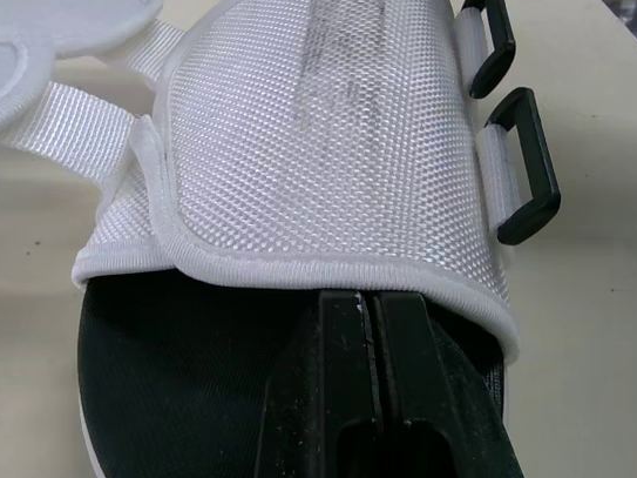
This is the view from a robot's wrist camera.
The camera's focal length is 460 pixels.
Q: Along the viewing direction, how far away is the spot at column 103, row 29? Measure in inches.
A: 5.9in
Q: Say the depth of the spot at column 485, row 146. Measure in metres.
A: 0.112m
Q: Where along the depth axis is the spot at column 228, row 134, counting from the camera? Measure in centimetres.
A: 11.1cm
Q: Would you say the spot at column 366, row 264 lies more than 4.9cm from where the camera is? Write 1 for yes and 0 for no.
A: 1
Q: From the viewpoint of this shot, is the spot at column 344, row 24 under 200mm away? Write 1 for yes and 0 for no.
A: 1
